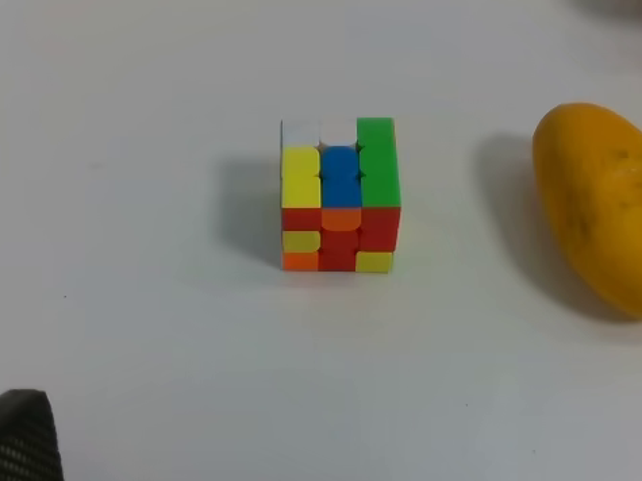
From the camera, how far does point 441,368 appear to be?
352 millimetres

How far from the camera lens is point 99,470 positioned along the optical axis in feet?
1.081

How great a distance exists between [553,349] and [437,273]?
62 mm

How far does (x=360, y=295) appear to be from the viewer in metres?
0.373

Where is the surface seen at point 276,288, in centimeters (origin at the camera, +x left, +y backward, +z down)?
(2.0, -37.7, 2.2)

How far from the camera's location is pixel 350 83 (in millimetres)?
451

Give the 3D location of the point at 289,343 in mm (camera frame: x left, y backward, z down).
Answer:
(14, -360, 45)

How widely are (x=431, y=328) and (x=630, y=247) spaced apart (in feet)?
0.295

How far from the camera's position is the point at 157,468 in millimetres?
329

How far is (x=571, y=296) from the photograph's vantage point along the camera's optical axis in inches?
14.68

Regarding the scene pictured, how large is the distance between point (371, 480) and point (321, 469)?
2.0cm

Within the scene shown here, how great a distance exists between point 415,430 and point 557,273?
4.10 inches

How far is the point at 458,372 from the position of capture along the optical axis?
350 mm

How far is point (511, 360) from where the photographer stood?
0.354 metres

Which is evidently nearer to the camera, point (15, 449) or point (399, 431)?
point (15, 449)

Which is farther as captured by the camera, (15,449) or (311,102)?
(311,102)

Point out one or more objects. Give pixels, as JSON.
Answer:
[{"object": "mango", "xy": [618, 208]}]
